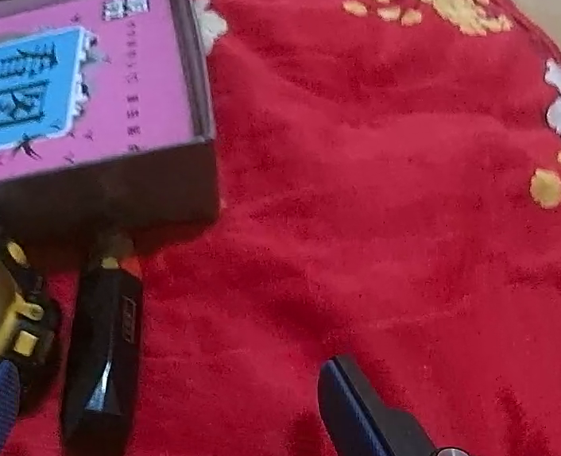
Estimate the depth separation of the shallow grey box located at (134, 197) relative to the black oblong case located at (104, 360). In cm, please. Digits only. 3.7
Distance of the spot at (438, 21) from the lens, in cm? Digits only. 28.6
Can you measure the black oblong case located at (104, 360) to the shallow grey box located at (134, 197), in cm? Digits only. 6.3
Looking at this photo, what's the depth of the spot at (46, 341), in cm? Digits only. 13.5
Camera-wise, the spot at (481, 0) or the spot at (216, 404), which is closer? spot at (216, 404)
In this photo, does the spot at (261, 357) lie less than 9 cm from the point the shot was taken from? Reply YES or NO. NO
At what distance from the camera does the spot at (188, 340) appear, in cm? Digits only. 15.9
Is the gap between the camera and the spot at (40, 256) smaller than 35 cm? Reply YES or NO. YES
